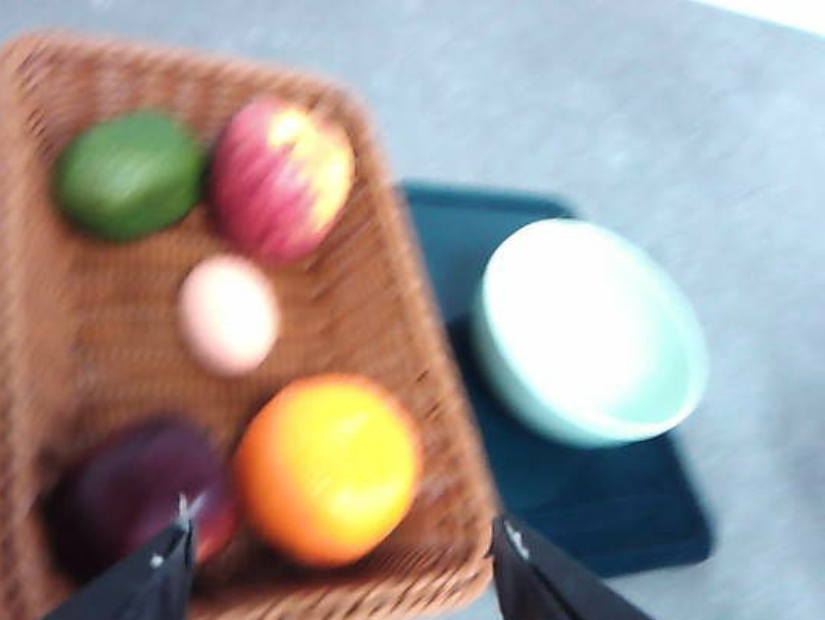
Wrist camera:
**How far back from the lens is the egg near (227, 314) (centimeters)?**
Roughly 32.7 centimeters from the viewpoint.

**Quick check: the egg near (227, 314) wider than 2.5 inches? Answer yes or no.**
No

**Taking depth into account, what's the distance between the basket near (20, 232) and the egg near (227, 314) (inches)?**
That's roughly 3.6 inches.

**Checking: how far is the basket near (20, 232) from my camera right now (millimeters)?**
Around 290 millimeters.

